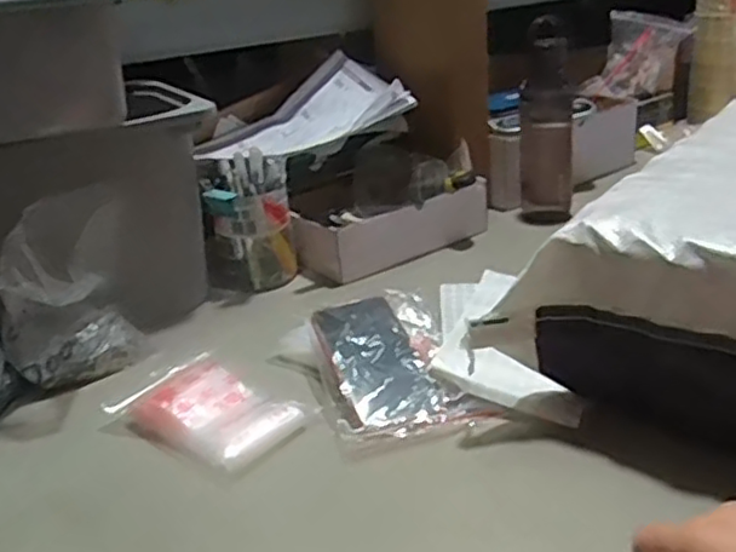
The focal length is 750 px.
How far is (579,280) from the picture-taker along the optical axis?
21.29 inches

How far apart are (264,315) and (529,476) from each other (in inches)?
15.23

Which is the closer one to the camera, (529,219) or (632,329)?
(632,329)

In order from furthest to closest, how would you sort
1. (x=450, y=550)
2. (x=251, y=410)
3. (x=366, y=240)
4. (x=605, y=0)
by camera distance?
1. (x=605, y=0)
2. (x=366, y=240)
3. (x=251, y=410)
4. (x=450, y=550)

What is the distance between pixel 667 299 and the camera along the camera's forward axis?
50.8 cm

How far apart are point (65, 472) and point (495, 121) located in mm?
738

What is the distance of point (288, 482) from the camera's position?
556 mm

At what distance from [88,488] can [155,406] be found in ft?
0.263

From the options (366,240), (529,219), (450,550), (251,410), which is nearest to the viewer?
(450,550)

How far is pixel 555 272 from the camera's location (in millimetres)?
546

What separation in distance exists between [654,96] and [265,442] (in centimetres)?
96.3

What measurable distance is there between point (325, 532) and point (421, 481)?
0.267ft

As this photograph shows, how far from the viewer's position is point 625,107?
1.163 metres

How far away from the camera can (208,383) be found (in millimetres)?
630

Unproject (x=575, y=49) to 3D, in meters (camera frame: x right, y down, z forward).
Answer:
(0.352, -0.385, 1.272)

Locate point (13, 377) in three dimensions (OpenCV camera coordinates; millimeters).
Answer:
(-320, 91, 677)

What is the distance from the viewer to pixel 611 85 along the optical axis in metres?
1.271

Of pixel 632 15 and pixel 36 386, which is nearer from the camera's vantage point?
pixel 36 386

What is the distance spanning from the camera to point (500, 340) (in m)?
0.570

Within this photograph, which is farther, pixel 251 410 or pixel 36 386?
pixel 36 386

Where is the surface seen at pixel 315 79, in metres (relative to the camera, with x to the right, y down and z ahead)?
(-0.073, -0.274, 1.044)

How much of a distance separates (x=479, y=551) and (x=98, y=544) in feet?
0.844

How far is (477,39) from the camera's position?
38.16 inches
